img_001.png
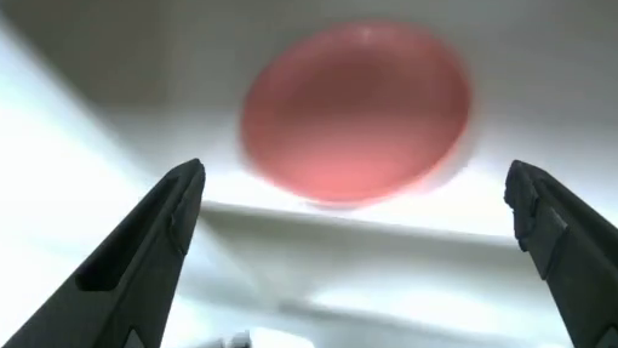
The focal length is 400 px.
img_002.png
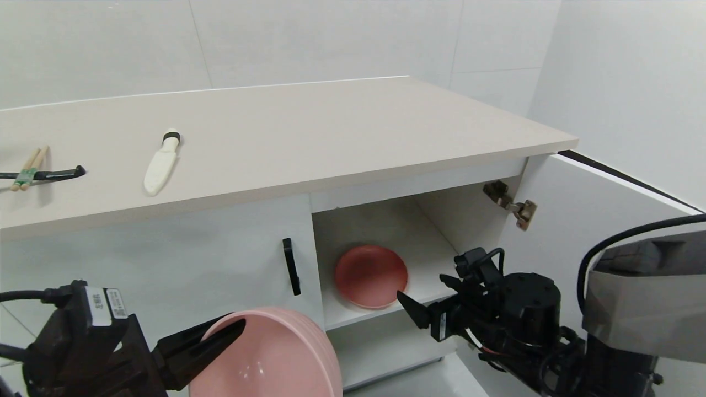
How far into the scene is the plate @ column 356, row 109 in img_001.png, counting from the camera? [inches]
11.0 in.

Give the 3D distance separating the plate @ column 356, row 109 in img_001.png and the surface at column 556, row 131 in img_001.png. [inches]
5.1 in.

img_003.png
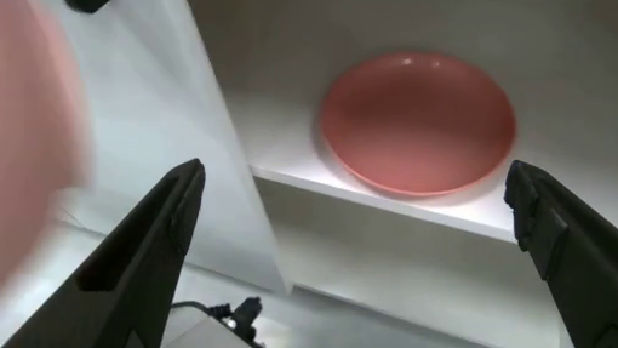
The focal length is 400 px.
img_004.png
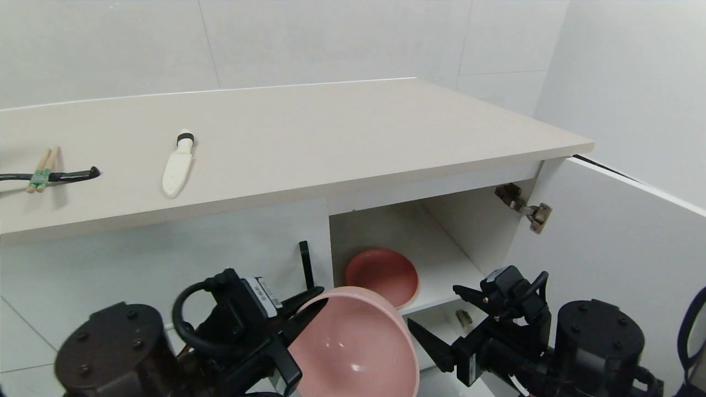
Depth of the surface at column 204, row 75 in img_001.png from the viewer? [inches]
13.5 in.

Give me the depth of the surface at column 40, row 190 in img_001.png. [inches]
12.1 in.

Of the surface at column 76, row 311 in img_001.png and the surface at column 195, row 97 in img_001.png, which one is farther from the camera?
The surface at column 195, row 97 in img_001.png.

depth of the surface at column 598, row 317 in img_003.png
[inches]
2.9 in.

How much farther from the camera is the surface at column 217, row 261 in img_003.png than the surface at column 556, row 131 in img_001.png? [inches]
12.6 in.

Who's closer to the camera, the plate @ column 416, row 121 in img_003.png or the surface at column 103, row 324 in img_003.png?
The surface at column 103, row 324 in img_003.png.

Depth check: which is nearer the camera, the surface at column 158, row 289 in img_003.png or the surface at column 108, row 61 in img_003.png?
The surface at column 158, row 289 in img_003.png.

